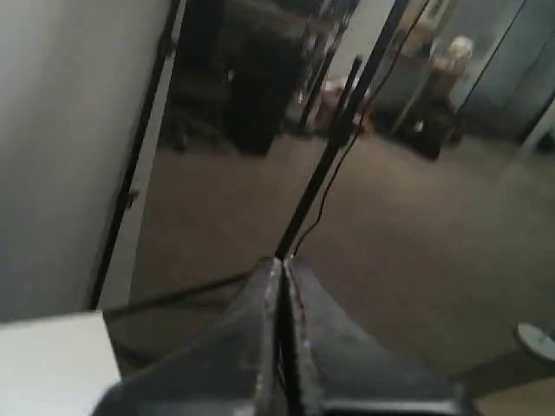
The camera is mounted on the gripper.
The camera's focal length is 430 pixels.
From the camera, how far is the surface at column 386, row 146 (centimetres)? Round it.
approx. 388 cm
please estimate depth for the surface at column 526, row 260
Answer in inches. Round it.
approx. 123 in
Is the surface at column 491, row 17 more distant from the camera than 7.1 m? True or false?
false
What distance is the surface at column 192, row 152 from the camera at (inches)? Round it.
approx. 115 in
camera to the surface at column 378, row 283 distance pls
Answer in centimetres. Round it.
approx. 232 cm
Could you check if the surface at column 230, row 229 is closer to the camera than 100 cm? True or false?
false
